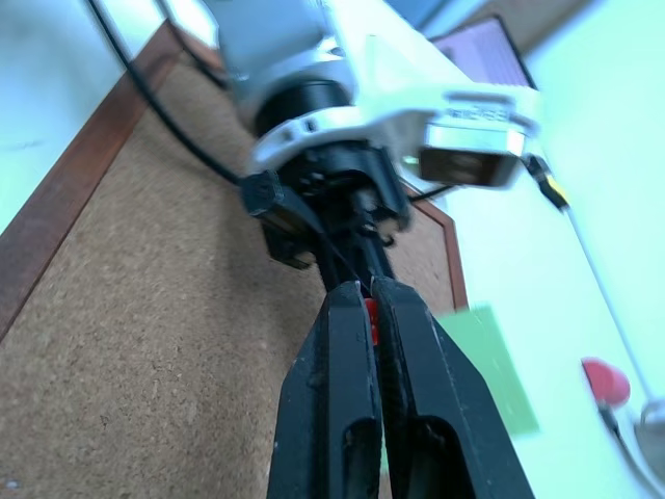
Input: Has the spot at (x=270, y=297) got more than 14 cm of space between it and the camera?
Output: Yep
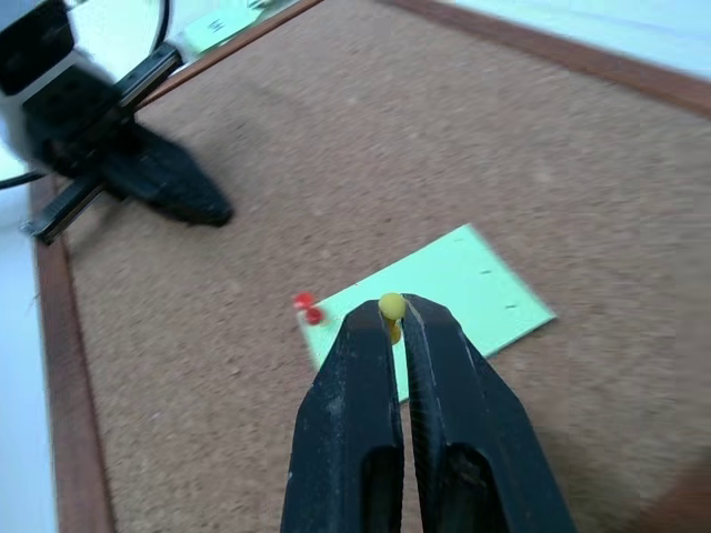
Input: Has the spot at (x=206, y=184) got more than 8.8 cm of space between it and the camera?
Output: Yep
